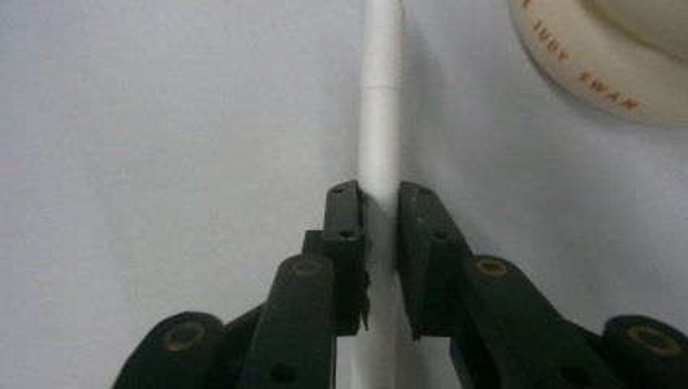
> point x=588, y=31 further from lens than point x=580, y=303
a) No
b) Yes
a
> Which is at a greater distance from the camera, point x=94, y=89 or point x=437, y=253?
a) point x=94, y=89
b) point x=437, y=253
a
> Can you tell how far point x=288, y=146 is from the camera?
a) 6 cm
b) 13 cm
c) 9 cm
b
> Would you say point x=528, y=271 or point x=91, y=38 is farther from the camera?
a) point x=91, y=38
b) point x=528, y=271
a
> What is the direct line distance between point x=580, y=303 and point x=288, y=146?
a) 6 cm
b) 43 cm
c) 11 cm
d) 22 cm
c
